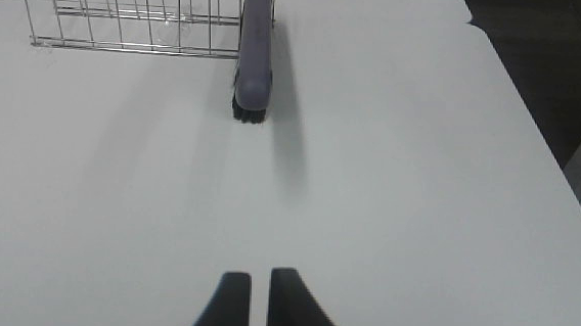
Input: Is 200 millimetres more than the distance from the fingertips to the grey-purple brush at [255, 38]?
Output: no
